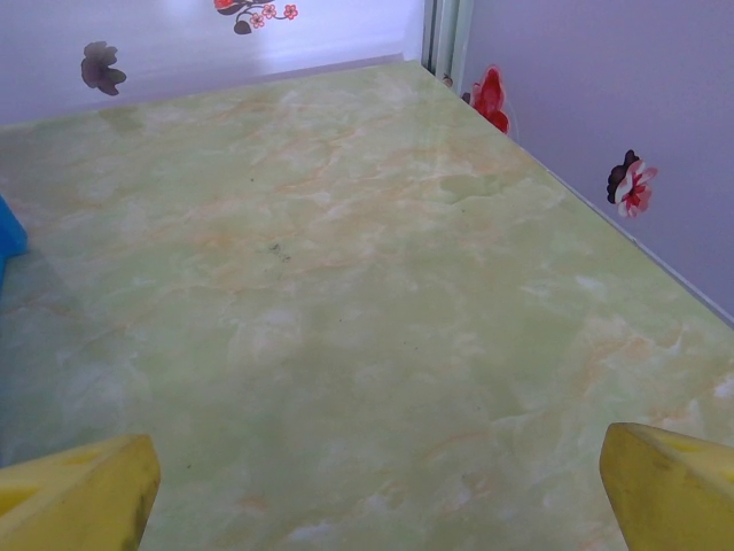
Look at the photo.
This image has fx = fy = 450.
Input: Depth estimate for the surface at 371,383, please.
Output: 188 mm
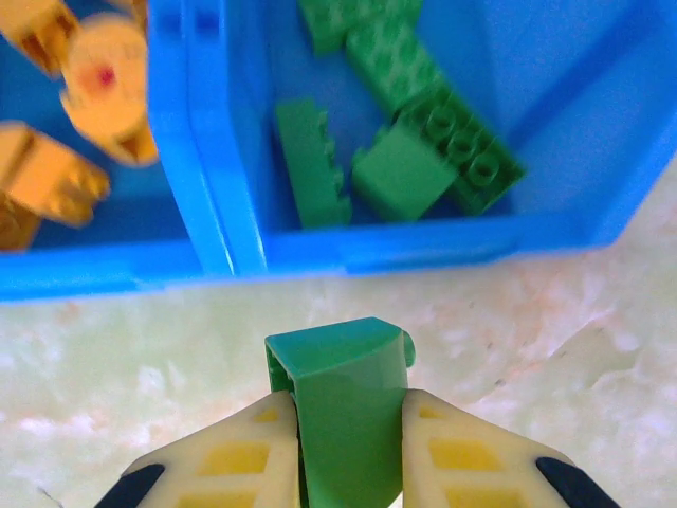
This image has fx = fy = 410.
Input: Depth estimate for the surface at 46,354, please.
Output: 208 mm
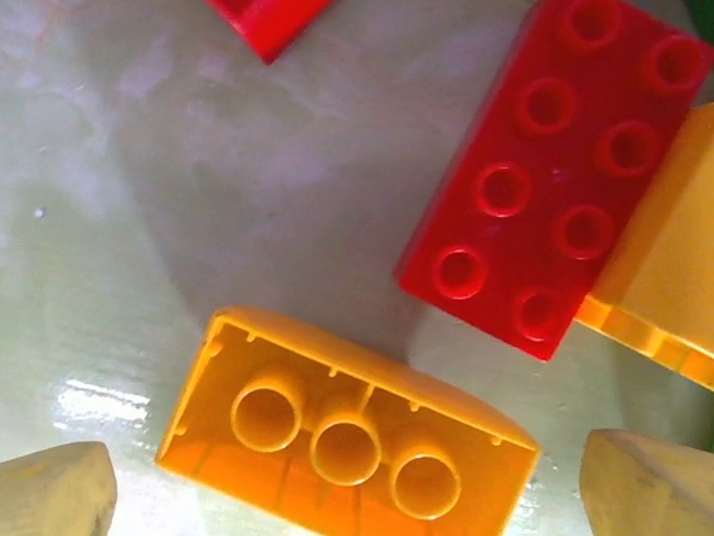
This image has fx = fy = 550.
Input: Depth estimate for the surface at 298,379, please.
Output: 110 mm
